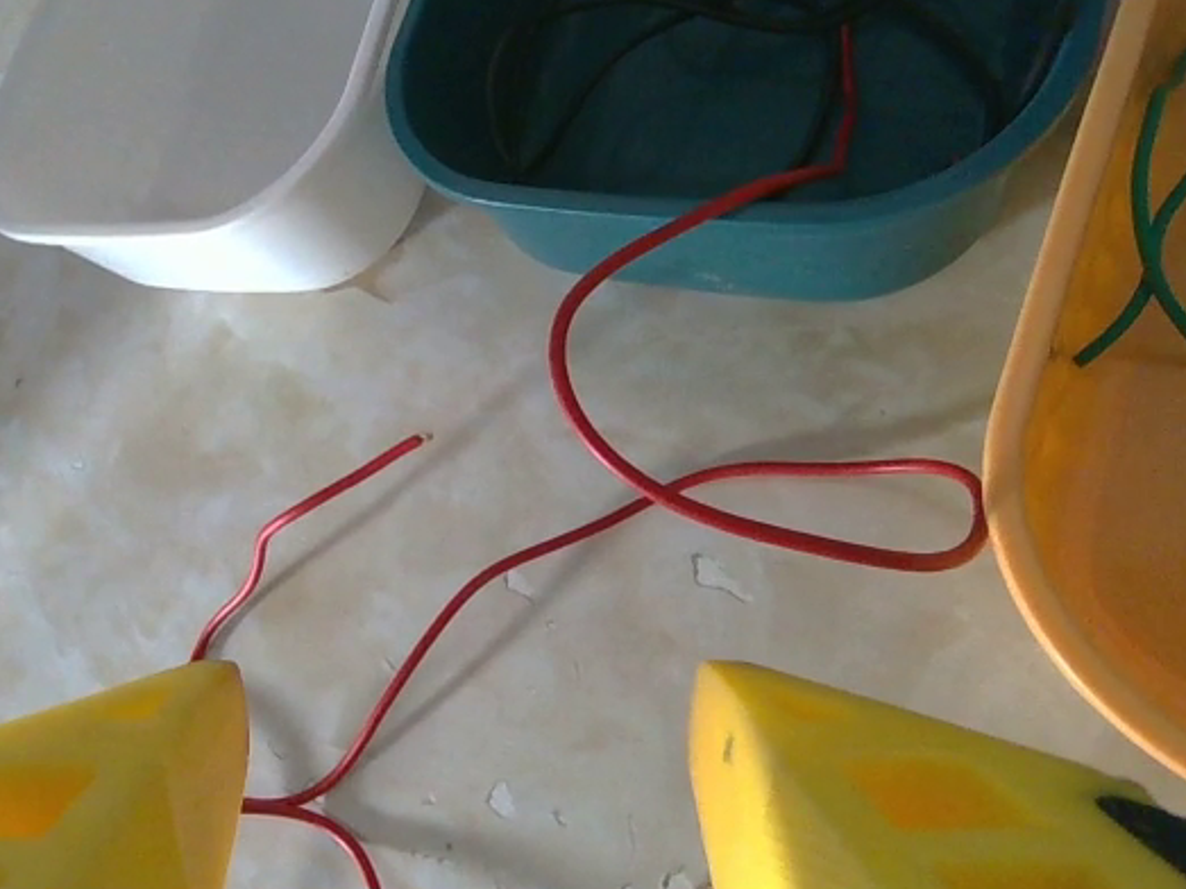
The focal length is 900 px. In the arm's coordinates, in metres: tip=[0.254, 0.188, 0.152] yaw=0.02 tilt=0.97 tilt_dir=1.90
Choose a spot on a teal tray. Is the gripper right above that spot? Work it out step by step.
Teal tray: at (735, 236)
Going straight down, the gripper lands at: (709, 758)
Offset right in the image: about 0.029 m
Offset up in the image: about 0.101 m
Image right, in the arm's axes = (cos(yaw), sin(yaw)) = (cos(0.02), sin(0.02)) = (1.000, 0.020)
Image up, in the arm's axes = (-sin(yaw), cos(yaw)) = (-0.020, 1.000)
Move = offset right * image right + offset up * image up = 0.029 * (1.000, 0.020) + 0.101 * (-0.020, 1.000) = (0.027, 0.102) m
Target = tip + move = (0.254, 0.188) + (0.027, 0.102) = (0.281, 0.290) m
Distance to move = sqrt(0.027^2 + 0.102^2) = 0.106 m
Lined up (within 0.02 m)? 0.106 >= 0.02, so no
